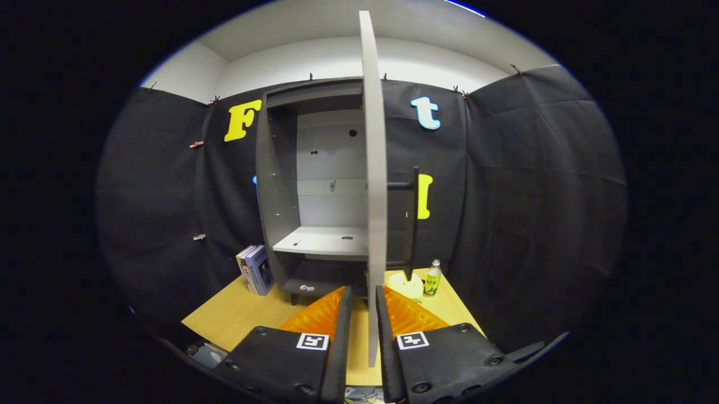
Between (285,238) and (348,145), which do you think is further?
(348,145)

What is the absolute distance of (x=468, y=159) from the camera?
1.01 meters

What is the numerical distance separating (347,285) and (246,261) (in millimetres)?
415

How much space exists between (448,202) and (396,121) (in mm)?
645

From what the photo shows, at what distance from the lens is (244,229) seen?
917 mm

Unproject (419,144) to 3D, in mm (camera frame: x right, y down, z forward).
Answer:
(321, -432, 976)

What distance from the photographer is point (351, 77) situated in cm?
44.4

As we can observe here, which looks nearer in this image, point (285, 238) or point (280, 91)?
point (280, 91)

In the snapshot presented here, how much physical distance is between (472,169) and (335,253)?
39.35 inches

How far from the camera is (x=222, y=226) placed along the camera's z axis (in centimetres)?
89.8

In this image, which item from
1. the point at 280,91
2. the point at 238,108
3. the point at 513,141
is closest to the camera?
the point at 280,91

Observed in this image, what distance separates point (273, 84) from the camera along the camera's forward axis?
0.79 m

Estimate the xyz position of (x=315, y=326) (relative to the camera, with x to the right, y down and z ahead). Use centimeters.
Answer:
(-2.7, 7.5, 8.1)

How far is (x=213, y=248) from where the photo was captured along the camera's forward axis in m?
0.88

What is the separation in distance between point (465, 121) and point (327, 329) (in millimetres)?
1346

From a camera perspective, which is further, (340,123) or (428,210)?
(428,210)

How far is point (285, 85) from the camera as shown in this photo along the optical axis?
78.5 centimetres

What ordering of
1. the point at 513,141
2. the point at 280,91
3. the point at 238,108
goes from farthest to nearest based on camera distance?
the point at 238,108 → the point at 513,141 → the point at 280,91

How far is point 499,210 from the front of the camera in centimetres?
80.8

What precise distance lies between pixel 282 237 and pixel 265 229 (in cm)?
11.7

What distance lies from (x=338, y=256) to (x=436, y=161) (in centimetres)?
81.1

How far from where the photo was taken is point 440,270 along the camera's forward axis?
64.5cm

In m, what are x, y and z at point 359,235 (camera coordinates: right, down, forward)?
(-0.018, 0.113, 0.687)
